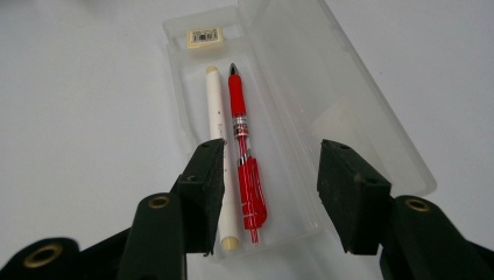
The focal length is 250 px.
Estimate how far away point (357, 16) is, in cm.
25.4
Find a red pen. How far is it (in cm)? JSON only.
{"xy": [241, 140], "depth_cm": 19.2}
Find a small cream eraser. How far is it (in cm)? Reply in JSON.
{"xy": [204, 35], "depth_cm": 23.0}
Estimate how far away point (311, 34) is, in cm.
24.6
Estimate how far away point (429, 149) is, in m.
0.19
